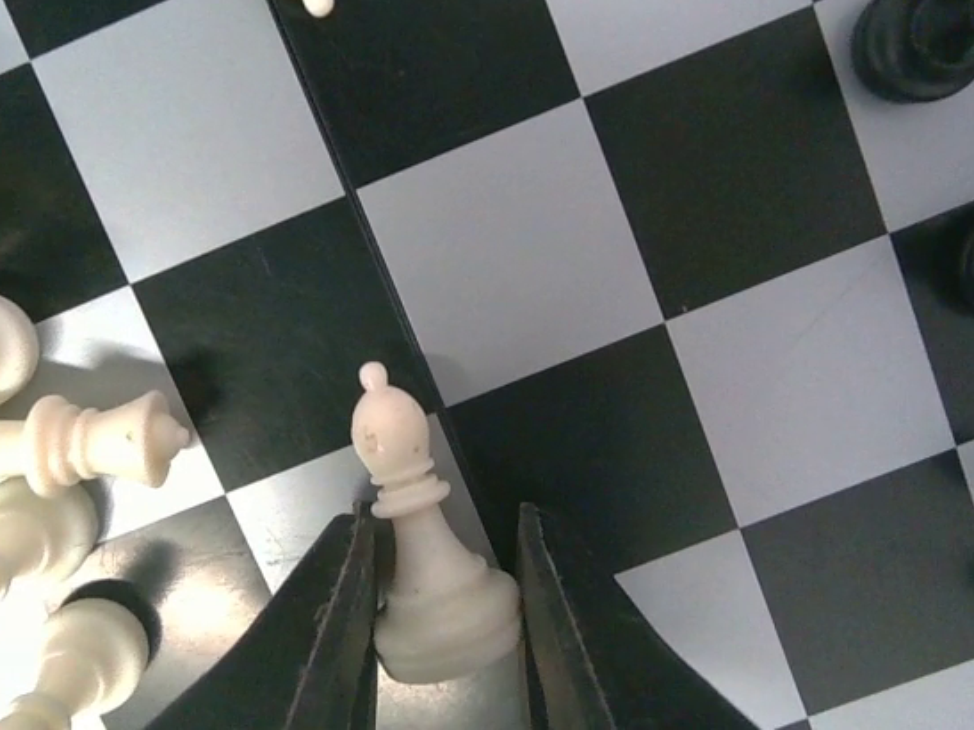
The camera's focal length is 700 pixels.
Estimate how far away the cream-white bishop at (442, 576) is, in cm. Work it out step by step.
Physical size ≈ 3.1 cm
Endpoints: (423, 410), (454, 677)
Size in the image = √((454 - 423)² + (677 - 410)²) = 269 px
Depth = focal length · physical size / size in the image = 700 · 3.1 / 269 = 8.1 cm
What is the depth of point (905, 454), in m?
0.10
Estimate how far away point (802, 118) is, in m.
0.09
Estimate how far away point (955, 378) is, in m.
0.09
